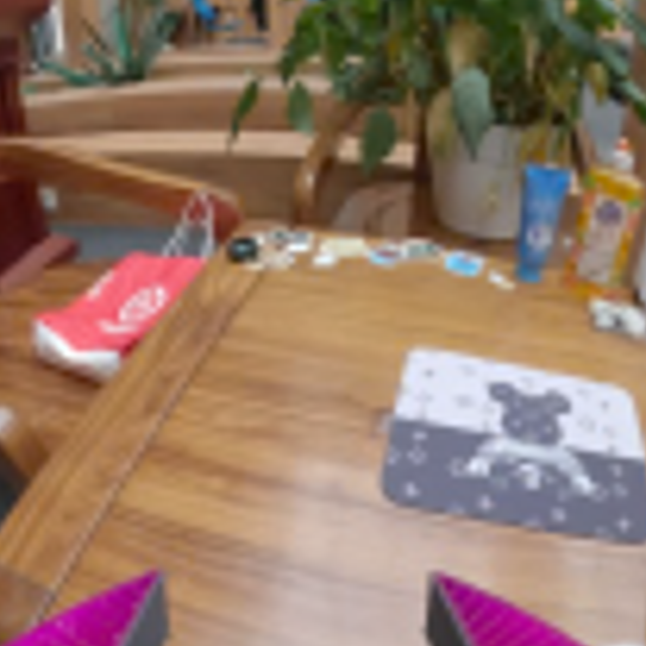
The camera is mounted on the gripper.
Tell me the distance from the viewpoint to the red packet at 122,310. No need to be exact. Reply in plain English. It's 35 in away.
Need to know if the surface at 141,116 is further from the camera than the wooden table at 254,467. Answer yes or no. yes
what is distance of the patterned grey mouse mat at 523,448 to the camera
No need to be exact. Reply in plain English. Depth: 18 in.
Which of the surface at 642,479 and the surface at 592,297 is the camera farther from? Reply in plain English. That would be the surface at 592,297.
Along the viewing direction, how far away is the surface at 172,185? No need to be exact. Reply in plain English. Roughly 38 in.
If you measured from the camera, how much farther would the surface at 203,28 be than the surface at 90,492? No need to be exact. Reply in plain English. The gap is 219 in.
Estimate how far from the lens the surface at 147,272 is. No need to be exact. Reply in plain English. It's roughly 38 in from the lens.
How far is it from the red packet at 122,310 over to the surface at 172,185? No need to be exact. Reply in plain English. I'd say 10 in.
